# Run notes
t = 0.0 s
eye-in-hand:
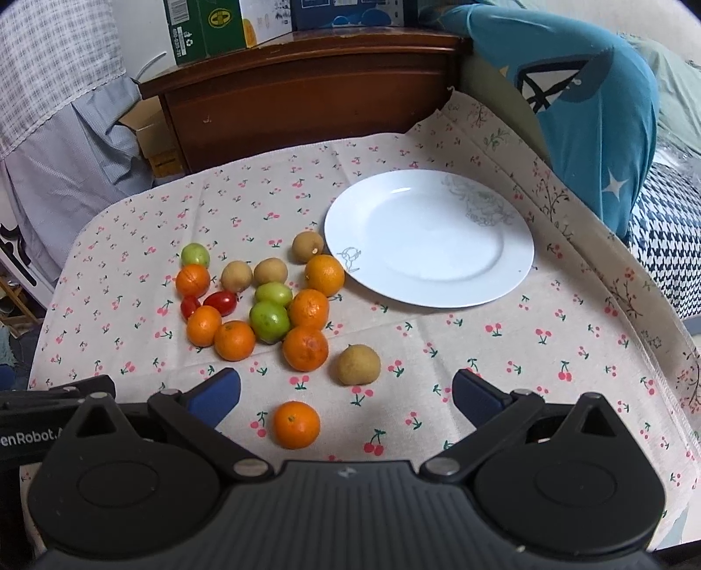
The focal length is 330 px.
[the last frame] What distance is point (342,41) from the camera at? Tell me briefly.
Along the camera's viewing axis, point (342,41) is 340 millimeters out.
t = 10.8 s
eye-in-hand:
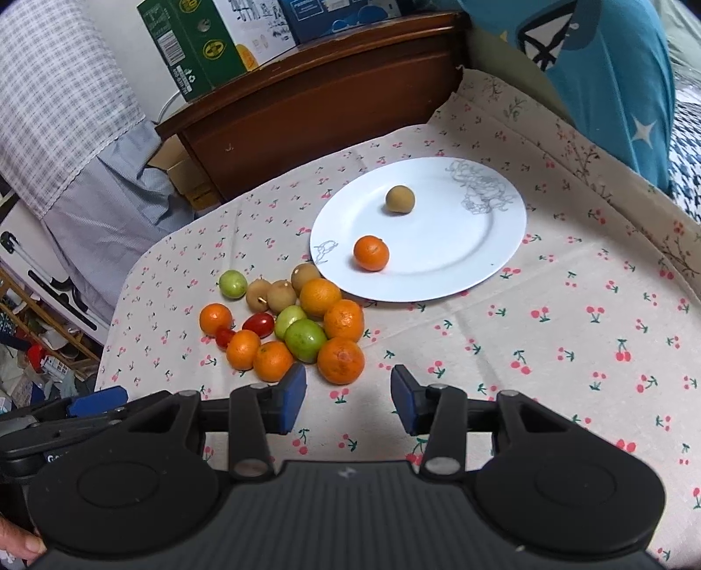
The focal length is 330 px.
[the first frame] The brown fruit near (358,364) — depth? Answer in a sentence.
The distance from the camera to the brown fruit near (358,364) is 208 millimeters.
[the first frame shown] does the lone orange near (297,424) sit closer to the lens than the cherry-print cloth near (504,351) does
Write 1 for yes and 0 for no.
1
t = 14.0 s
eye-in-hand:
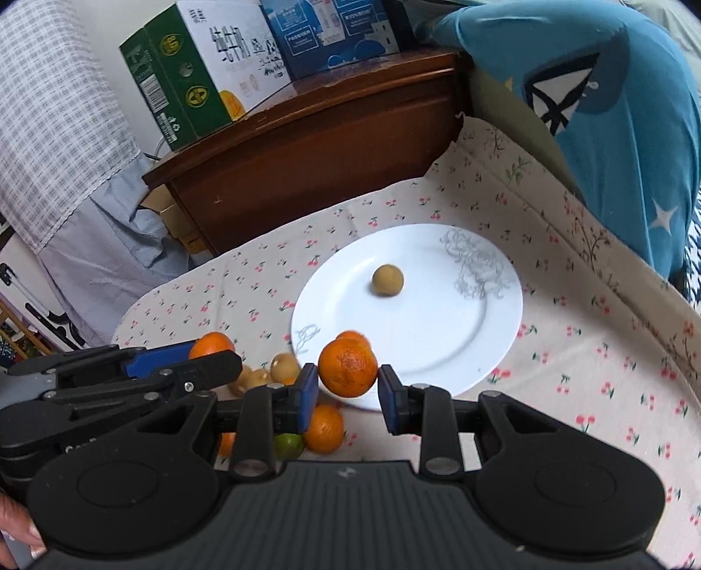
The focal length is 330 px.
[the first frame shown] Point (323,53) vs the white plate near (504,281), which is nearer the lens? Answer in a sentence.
Checking point (323,53) against the white plate near (504,281), the one with less depth is the white plate near (504,281).
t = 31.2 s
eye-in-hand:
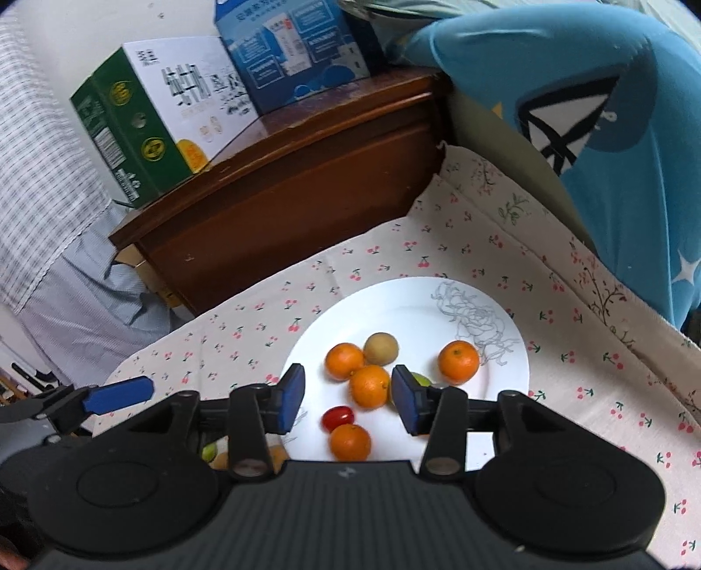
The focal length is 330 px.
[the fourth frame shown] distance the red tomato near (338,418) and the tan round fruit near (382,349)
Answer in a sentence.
The Euclidean distance from the red tomato near (338,418) to the tan round fruit near (382,349) measures 64 millimeters.
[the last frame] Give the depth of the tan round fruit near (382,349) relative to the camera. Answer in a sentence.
The tan round fruit near (382,349) has a depth from the camera of 254 millimeters.
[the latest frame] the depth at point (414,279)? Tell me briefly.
The range from the camera to point (414,279) is 309 millimeters.
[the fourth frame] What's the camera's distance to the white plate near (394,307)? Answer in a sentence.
From the lens, the white plate near (394,307) is about 304 millimeters away.
